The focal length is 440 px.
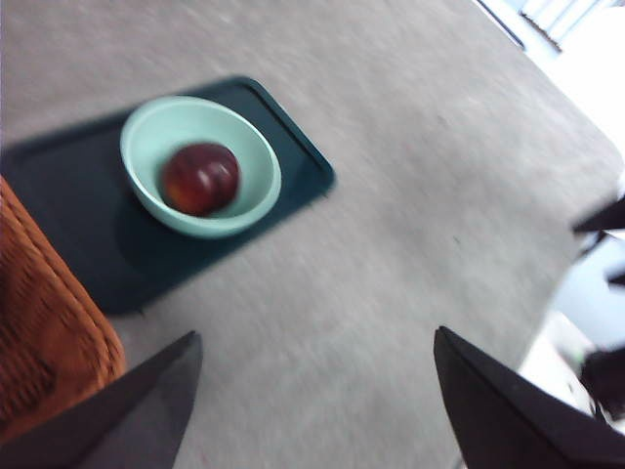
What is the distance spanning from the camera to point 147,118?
0.357 metres

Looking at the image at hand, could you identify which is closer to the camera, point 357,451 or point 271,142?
point 357,451

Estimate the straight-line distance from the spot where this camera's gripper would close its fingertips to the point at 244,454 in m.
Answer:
0.238

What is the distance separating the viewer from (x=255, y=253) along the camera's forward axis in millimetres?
400

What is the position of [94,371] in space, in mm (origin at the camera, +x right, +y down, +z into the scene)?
(-128, 77, 252)

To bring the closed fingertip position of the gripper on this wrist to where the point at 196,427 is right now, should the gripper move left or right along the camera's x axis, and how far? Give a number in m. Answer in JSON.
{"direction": "left", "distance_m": 0.088}

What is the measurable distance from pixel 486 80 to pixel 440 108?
0.526ft

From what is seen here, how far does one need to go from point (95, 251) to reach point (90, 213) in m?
0.034

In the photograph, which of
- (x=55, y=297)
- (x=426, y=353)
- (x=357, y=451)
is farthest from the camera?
(x=426, y=353)

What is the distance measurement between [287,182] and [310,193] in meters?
0.026

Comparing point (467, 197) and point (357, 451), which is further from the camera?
point (467, 197)

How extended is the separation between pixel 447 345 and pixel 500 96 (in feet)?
2.359

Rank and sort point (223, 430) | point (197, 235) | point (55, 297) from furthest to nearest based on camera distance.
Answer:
1. point (197, 235)
2. point (223, 430)
3. point (55, 297)

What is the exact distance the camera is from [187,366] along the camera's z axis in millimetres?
110

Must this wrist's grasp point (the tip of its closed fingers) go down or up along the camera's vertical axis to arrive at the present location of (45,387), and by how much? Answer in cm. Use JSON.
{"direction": "down", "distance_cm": 6.6}

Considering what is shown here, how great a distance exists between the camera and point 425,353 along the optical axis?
0.422m

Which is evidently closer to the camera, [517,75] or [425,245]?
[425,245]

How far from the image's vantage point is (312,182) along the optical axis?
464mm

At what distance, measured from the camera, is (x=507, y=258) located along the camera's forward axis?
1.769 feet

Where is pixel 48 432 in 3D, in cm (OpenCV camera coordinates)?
(-4.6, 3.4, 7.6)

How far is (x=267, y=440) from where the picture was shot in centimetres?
32.8

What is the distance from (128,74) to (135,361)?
28.1 cm

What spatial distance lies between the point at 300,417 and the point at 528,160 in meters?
0.526

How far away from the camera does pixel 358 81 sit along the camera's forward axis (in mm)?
590

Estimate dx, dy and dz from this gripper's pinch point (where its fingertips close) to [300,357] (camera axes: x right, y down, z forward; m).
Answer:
(-0.017, 0.072, 0.246)

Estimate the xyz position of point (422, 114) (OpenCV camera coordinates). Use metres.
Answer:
(0.141, -0.166, 0.612)

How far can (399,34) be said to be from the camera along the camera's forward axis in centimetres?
69.2
